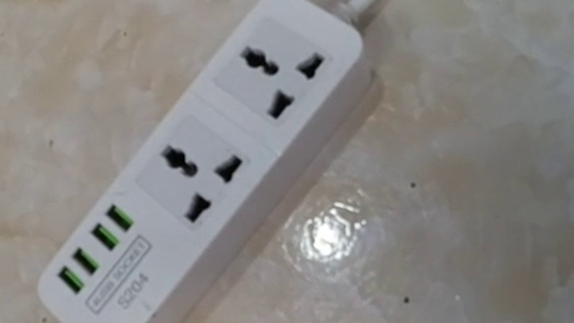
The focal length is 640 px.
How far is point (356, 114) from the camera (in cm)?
25.7
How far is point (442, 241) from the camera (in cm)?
23.4
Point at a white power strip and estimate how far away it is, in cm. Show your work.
Position in the image: (269, 101)
Endpoints: (153, 135), (261, 221)
Apparent size = √((261 − 153)² + (221 − 135)²) = 138 px
Physical size ≈ 5.5 cm
Distance from the camera = focal length × physical size ÷ apparent size = 640 × 5.5 ÷ 138 = 25.5 cm
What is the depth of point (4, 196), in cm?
31.0
